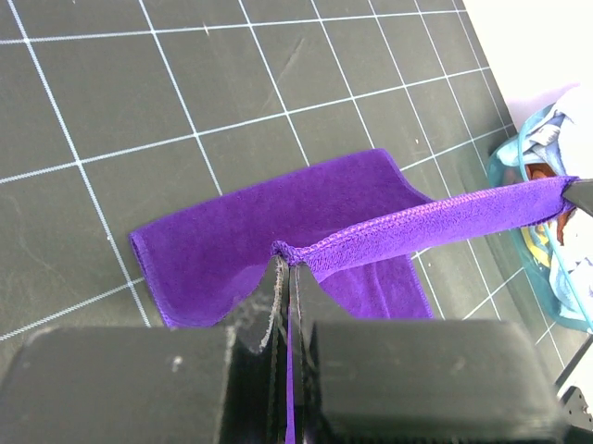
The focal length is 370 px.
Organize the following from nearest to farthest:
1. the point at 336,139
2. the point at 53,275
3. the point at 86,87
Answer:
1. the point at 53,275
2. the point at 86,87
3. the point at 336,139

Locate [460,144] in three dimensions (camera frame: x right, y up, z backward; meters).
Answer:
(0.248, 0.121, -0.552)

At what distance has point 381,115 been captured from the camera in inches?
18.89

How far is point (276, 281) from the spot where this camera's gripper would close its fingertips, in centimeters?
3.5

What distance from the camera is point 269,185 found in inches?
14.74

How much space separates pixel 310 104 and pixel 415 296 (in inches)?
10.31

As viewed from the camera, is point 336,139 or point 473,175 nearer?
point 336,139

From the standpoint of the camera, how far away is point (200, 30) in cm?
37.4

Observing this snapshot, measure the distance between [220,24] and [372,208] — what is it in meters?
0.262

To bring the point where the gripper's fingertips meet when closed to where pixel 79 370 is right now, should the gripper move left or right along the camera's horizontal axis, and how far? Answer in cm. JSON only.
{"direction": "left", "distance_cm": 1.6}

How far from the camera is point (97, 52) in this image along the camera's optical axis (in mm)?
319

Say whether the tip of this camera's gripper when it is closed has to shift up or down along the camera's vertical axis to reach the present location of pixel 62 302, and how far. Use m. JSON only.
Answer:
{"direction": "down", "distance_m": 0.041}

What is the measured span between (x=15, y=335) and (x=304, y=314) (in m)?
0.269

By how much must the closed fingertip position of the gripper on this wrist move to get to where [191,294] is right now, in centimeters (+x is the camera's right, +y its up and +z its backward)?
(-8.8, -4.3, -16.5)

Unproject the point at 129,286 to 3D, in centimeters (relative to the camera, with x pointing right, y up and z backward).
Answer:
(-13.8, -5.1, -29.6)

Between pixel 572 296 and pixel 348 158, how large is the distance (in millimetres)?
447

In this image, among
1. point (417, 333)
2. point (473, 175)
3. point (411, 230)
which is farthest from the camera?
point (473, 175)

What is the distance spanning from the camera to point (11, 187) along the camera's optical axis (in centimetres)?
27.0

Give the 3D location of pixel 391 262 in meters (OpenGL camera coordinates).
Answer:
(0.112, -0.046, -0.434)

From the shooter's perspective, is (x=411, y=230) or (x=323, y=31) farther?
(x=323, y=31)

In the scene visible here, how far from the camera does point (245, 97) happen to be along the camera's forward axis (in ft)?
1.261

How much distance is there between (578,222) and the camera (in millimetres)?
542

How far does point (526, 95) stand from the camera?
0.631 m

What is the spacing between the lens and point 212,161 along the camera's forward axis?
35.3 centimetres

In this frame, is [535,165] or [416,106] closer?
[416,106]

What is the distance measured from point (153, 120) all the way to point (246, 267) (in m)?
0.160

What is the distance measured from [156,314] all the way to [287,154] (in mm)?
207
